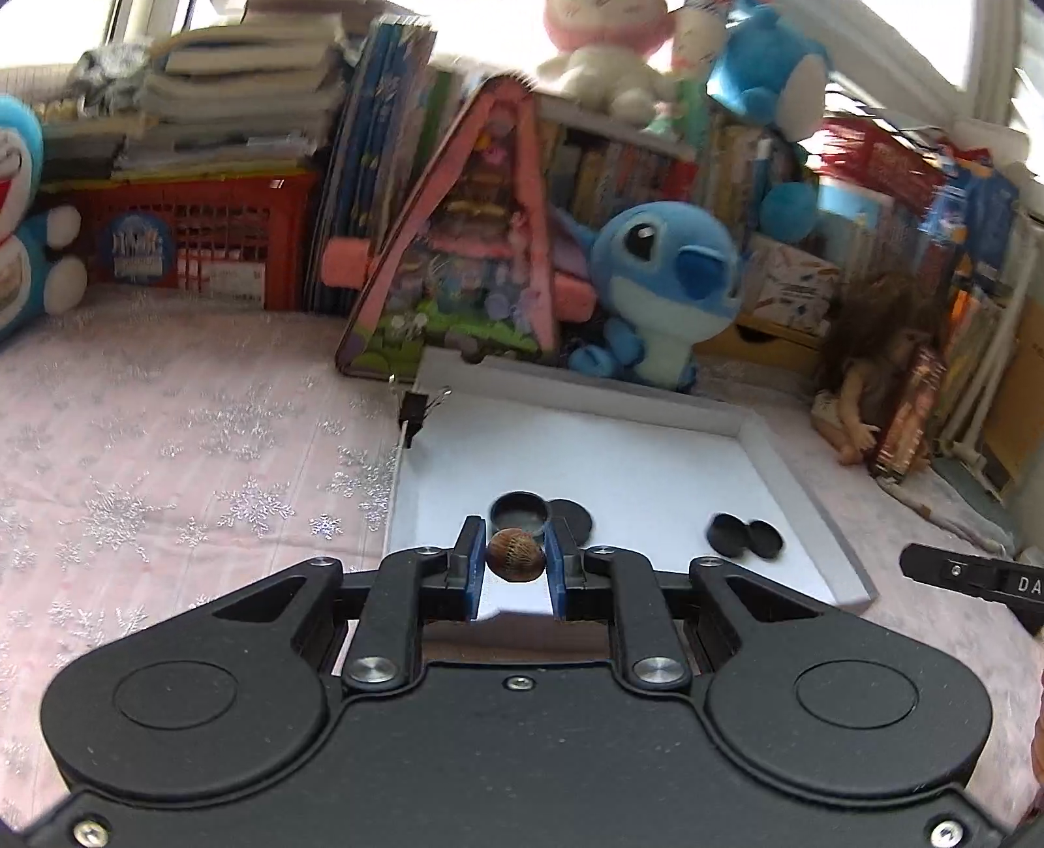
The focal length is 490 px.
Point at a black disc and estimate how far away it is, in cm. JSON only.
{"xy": [578, 511], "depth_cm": 28.6}
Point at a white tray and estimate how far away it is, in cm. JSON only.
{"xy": [650, 460], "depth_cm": 37.0}
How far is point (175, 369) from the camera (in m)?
0.31
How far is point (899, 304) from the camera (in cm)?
42.2
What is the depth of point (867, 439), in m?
0.43
